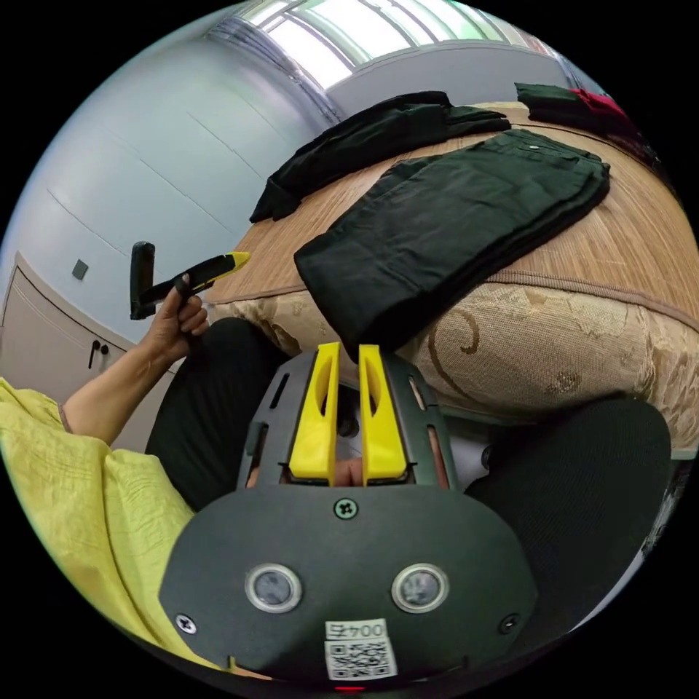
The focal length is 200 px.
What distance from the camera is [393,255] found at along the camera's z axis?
19.1 centimetres

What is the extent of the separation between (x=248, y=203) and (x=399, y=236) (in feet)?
5.006

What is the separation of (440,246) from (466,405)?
0.178 metres

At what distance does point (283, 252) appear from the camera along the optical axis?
44.0cm

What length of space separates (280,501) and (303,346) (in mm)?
308

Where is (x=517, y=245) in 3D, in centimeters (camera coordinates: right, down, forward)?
(15.4, -10.1, 12.9)

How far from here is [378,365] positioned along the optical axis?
0.328 feet

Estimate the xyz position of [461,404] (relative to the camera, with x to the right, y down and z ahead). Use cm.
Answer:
(13.4, 5.8, 21.6)

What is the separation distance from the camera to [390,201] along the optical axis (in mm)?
244

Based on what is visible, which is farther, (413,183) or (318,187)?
(318,187)

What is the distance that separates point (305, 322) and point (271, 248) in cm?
35.9

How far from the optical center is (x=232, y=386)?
1.040 ft

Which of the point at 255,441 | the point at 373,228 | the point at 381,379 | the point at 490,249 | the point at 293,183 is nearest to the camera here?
the point at 255,441

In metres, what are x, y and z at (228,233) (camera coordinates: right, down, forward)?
(-0.812, -0.822, 1.071)

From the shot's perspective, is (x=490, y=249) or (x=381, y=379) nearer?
(x=381, y=379)

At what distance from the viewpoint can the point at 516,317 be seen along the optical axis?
130 millimetres

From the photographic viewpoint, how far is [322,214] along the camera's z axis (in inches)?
17.06

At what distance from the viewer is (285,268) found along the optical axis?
387 mm

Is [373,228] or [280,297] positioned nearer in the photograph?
[373,228]

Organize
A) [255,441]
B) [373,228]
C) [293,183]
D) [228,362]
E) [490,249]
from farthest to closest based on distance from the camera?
[293,183] → [228,362] → [373,228] → [490,249] → [255,441]

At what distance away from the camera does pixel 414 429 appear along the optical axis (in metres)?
0.071

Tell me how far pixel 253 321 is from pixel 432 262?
1.251 feet

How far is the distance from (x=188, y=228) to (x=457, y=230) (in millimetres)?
1453
